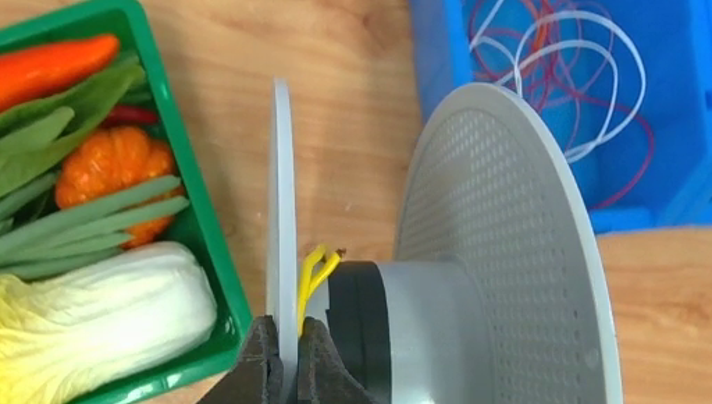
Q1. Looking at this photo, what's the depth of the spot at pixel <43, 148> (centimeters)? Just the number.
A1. 33.6

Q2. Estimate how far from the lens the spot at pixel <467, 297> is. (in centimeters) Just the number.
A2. 18.1

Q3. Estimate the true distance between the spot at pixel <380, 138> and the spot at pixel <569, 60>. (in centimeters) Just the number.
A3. 15.2

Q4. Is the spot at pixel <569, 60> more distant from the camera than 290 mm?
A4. yes

